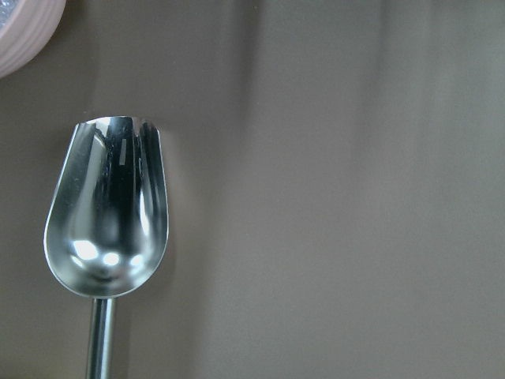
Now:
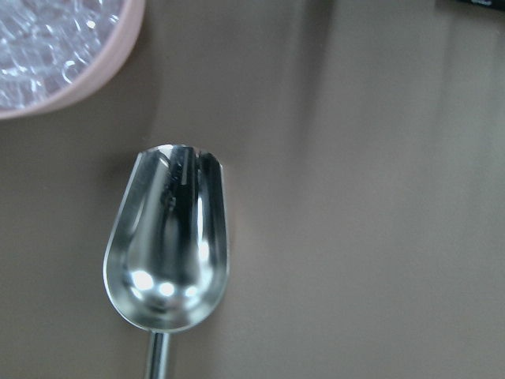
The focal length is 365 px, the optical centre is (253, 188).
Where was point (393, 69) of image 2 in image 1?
[329, 25]
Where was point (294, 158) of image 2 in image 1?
[235, 122]
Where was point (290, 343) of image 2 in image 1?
[243, 309]
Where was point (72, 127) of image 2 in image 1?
[13, 104]
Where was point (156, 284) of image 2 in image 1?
[100, 254]
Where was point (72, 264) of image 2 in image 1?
[22, 241]
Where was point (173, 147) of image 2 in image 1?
[111, 118]
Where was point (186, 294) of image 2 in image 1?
[131, 262]
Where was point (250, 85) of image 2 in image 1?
[186, 51]
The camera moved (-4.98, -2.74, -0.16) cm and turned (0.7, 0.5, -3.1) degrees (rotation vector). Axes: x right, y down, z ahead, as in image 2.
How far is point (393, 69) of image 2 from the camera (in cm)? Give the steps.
Same point in image 1: (329, 25)
Lens distortion: small
Corrected for the turn = (329, 25) rotated by (-0.7, -0.5, 3.1) degrees = (334, 35)
Disparity in x = 334 - 393 = -59 px
Pixels from centre = 334 - 253 = 81 px
Depth = (focal length × move right - pixels from centre × move ahead) / disparity = (365 × (-4.98) - 81 × (-0.16)) / (-59) = (-1817.7 - (-12.96)) / (-59) = -1804.74 / (-59) = 30.6 cm
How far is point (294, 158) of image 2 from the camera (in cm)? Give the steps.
Same point in image 1: (235, 122)
Lens distortion: small
Corrected for the turn = (235, 122) rotated by (-0.7, -0.5, 3.1) degrees = (235, 126)
Disparity in x = 235 - 294 = -59 px
Pixels from centre = 235 - 253 = -18 px
Depth = (focal length × move right - pixels from centre × move ahead) / disparity = (365 × (-4.98) - (-18) × (-0.16)) / (-59) = (-1817.7 - 2.88) / (-59) = -1820.58 / (-59) = 30.9 cm
